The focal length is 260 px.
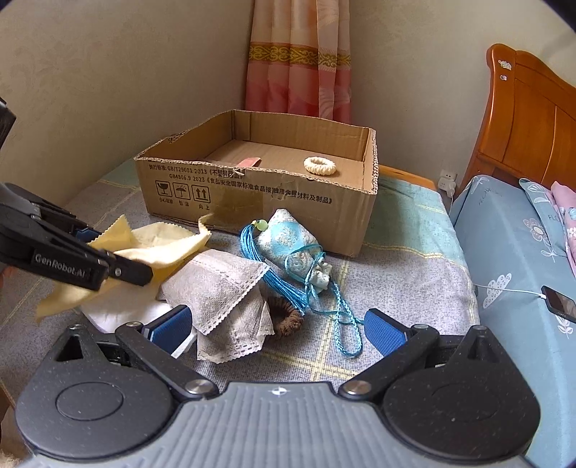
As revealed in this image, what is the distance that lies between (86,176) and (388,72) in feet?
3.759

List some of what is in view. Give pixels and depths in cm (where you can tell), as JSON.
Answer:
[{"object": "grey lace-edged cloth", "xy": [223, 288]}, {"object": "pink curtain", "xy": [299, 58], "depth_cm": 67.1}, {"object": "white cloth", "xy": [119, 313], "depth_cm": 16.8}, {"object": "brown hair tie", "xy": [286, 320]}, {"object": "wooden headboard", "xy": [533, 119]}, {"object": "cable", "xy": [521, 291]}]

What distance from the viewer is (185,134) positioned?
0.327 m

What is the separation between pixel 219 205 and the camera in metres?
0.260

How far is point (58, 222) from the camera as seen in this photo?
17.1 cm

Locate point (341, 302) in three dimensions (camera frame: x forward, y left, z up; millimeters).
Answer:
(219, -53, -47)

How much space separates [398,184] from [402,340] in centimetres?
35.7

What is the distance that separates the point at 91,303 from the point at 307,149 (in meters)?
0.397

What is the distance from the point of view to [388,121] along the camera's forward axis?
3.384 ft

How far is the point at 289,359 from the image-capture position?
0.182 m

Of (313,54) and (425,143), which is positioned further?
(425,143)

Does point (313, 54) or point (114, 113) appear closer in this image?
point (114, 113)

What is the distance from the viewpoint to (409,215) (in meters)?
0.330

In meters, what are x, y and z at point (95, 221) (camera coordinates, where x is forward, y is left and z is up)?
(0.290, 0.240, 0.034)

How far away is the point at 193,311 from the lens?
6.66 inches

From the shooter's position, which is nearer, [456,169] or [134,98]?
[134,98]

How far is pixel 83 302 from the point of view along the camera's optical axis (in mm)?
154

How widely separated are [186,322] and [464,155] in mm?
1350
